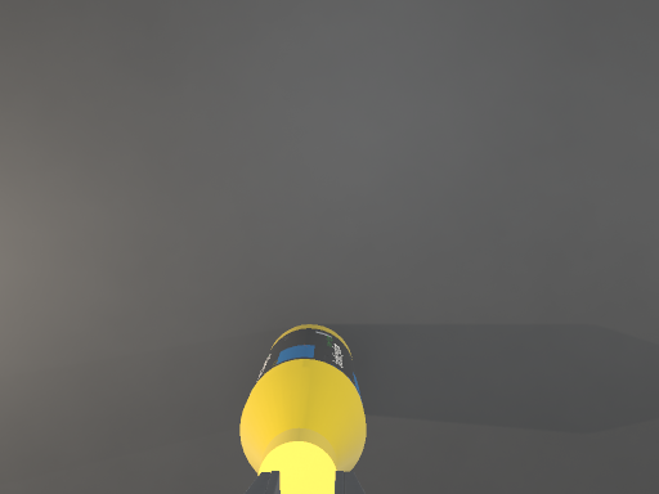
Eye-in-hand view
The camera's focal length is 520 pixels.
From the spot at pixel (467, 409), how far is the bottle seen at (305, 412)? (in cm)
Around 18.1 centimetres, point to point.
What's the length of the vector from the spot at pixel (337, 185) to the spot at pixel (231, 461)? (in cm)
Around 20.4 centimetres, point to point.
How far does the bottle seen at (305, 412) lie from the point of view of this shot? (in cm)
Estimated at 21.8 centimetres.
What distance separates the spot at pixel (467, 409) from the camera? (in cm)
35.9 centimetres from the camera.
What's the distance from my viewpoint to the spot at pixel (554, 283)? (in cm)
Estimated at 35.7 centimetres.
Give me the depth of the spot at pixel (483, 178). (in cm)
Depth: 35.4 centimetres.
